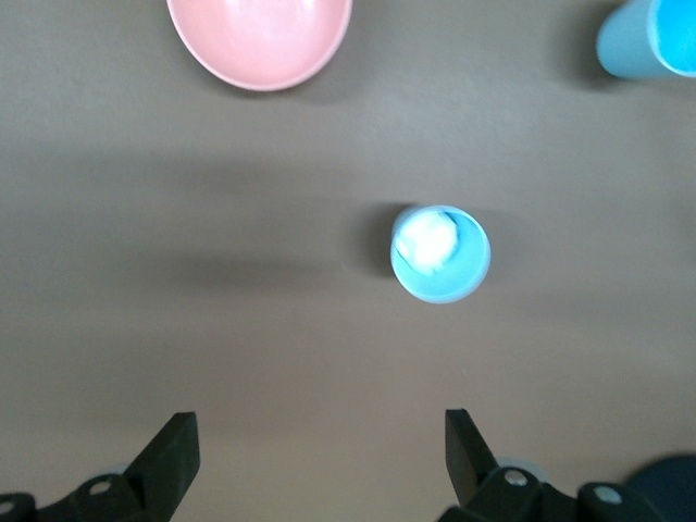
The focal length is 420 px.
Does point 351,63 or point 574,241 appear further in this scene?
point 574,241

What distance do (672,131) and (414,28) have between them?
0.253 metres

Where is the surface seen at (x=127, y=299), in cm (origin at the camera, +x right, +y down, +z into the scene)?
(-22.3, 3.7, 41.8)

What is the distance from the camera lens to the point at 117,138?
0.373 meters

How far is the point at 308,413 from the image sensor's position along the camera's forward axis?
460 mm

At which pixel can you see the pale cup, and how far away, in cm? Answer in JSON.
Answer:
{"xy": [438, 251], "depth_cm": 38.5}

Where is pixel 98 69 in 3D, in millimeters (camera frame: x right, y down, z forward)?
(-216, -166, 356)

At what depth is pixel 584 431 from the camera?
473 millimetres

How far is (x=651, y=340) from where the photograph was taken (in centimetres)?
44.1

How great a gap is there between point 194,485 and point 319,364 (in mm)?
218

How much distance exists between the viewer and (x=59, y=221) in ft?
1.290

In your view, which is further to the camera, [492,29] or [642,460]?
[642,460]

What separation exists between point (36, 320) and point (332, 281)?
30.3cm

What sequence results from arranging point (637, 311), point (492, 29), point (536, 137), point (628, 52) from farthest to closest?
point (637, 311), point (536, 137), point (492, 29), point (628, 52)

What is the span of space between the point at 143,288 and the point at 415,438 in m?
0.333

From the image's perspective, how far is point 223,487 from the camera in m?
0.487

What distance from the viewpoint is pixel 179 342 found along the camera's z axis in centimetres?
43.2

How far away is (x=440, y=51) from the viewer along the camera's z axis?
0.358 meters
